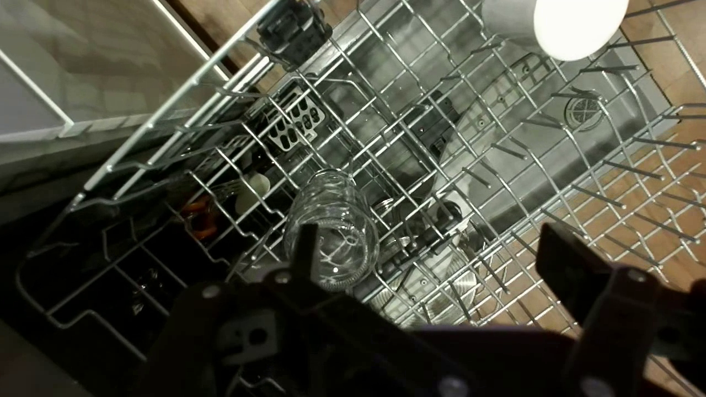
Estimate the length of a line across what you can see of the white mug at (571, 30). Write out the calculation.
Actual size ≈ 10.7 cm
Opposite edges: (490, 30), (616, 30)
Apparent size = 616 - 490 = 126 px
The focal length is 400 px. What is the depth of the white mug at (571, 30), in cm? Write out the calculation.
Depth = focal length * actual size / apparent size = 400 * 10.7 / 126 = 34.0 cm
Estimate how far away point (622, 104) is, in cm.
81.5
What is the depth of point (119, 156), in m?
0.261
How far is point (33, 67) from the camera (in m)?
0.342
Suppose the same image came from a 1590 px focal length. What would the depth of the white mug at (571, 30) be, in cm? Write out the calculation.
Depth = focal length * actual size / apparent size = 1590 * 10.7 / 126 = 135.0 cm
